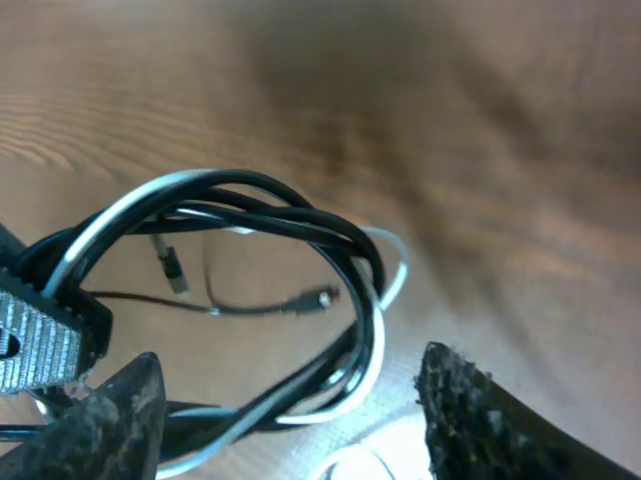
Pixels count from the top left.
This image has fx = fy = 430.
Of the spot at 513,412 and the spot at 75,59, is the latter farther from the camera?
=> yes
Can you estimate how far the spot at 171,182 is from the spot at 560,214 (cm)? Answer in a sentence.
=> Taking depth into account, the spot at 560,214 and the spot at 171,182 are 17.9 centimeters apart.
The spot at 560,214 or the spot at 98,331, which one's closer? Answer in a sentence.
=> Comparing how far the spot at 98,331 and the spot at 560,214 are from the camera, the nearer is the spot at 98,331.
